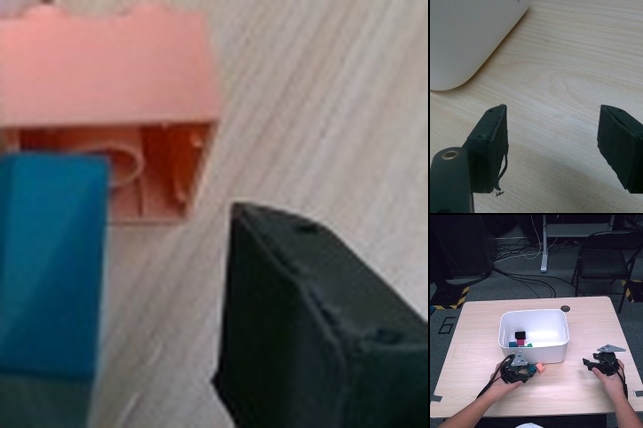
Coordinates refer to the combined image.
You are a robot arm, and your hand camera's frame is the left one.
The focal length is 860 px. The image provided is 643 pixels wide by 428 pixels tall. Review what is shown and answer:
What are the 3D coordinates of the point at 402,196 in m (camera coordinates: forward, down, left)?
(0.161, -0.003, -0.031)

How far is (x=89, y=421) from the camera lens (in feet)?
0.43

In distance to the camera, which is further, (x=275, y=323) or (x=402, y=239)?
(x=402, y=239)

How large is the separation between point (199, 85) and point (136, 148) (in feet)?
0.05

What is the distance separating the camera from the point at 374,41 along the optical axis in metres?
0.18

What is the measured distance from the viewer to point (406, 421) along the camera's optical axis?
0.260ft

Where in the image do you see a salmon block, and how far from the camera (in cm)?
(113,124), 12.4 cm

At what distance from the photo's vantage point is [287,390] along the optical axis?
90 mm

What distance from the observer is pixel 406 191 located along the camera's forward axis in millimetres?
161

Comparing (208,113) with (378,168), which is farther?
(378,168)

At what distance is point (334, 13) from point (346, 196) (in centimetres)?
4.1

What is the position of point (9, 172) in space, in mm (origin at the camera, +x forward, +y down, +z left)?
(113, -6, 27)

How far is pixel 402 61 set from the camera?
175 mm

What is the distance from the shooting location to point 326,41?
6.90 inches

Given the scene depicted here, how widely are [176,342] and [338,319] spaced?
62 millimetres

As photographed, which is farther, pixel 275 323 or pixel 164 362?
pixel 164 362

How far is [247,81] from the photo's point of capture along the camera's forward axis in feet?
0.55

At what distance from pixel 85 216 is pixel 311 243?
0.107ft
